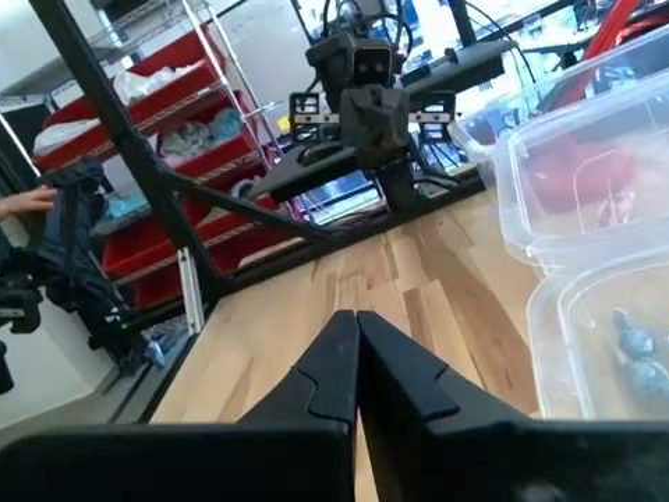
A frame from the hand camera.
Estimate how far from the lens point 502,384 is. I need it in inches. Digits only.
Answer: 12.5
In this picture, how far from the camera is point 67,333? I need it in inches. Digits only.
Answer: 95.7
Find the distance between point 388,392 and the camera. I need it in inches. Digits only.
Answer: 2.9
